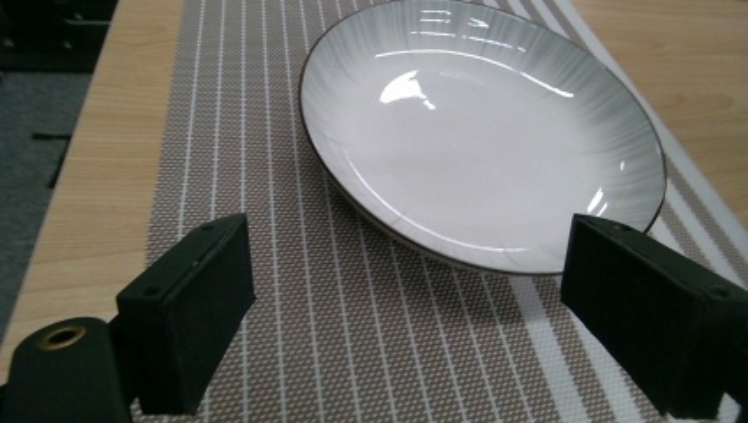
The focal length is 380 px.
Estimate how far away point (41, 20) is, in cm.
111.2
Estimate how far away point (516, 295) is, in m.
0.168
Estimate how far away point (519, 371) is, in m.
0.151
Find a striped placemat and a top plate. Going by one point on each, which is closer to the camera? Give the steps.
Striped placemat: at (385, 335), depth ≈ 15.1 cm
Top plate: at (484, 136), depth ≈ 21.8 cm
Compare the depths: 15.1 < 21.8
Closer: striped placemat
